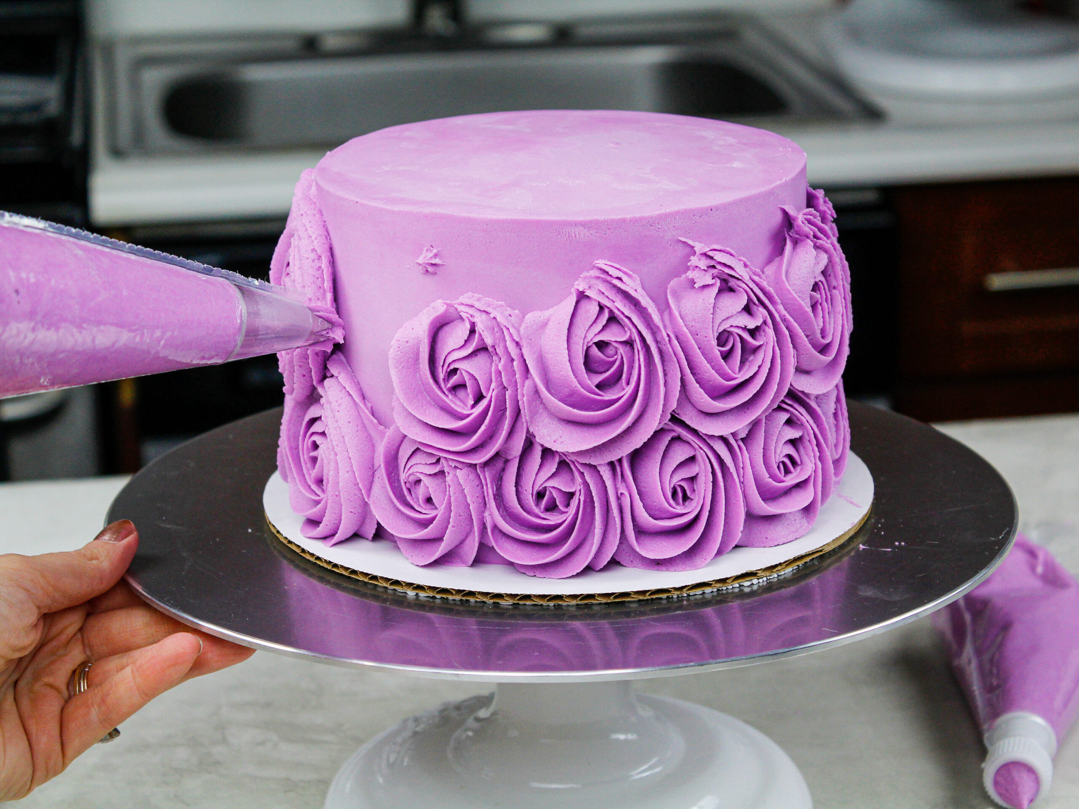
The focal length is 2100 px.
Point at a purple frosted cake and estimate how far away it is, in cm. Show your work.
Position in the image: (565, 340)
Opposite edges: (285, 353), (846, 340)
Size in pixels = sqrt((846 - 285)^2 + (353 - 340)^2) = 561 px
Actual size: about 19.2 cm
Depth = focal length * actual size / size in pixels = 2100 * 19.2 / 561 = 71.9 cm
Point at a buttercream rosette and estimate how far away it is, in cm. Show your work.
Position in the image: (814, 295)
Opposite edges: (811, 191), (820, 392)
Size in pixels = sqrt((820 - 811)^2 + (392 - 191)^2) = 201 px
Actual size: about 7.1 cm
Depth = focal length * actual size / size in pixels = 2100 * 7.1 / 201 = 74.2 cm
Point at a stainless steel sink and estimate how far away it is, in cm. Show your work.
Position in the image: (457, 81)
Opposite edges: (116, 97), (861, 103)
Size in pixels = sqrt((861 - 116)^2 + (103 - 97)^2) = 745 px
Actual size: about 60.5 cm
Depth = focal length * actual size / size in pixels = 2100 * 60.5 / 745 = 170.5 cm
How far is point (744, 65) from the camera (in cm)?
167.3
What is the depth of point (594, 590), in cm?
70.3
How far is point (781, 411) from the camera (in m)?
0.736
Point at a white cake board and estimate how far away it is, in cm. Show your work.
Position in the image: (582, 582)
Opposite edges: (288, 539), (866, 513)
Size in pixels = sqrt((866 - 288)^2 + (539 - 513)^2) = 579 px
Actual size: about 20.1 cm
Depth = focal length * actual size / size in pixels = 2100 * 20.1 / 579 = 72.9 cm
